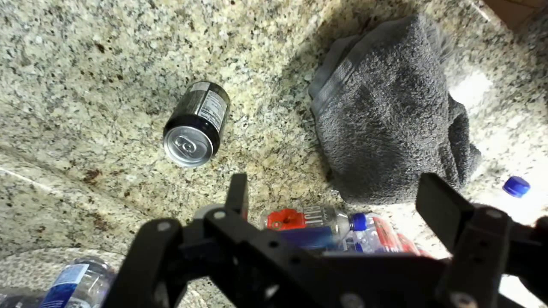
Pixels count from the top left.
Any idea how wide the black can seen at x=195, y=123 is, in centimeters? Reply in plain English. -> Probably around 5.9 centimeters.
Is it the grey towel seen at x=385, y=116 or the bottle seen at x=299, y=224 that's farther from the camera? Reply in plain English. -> The bottle is further away.
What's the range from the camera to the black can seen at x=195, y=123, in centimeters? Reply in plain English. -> Looks like 33.8 centimeters.
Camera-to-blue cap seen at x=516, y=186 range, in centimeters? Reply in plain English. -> Maybe 49.0 centimeters.
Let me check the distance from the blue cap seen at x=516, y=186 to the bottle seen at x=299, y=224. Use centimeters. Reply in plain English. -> Approximately 34.2 centimeters.
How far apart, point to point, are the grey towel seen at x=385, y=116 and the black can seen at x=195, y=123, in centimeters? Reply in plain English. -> Looks like 21.9 centimeters.
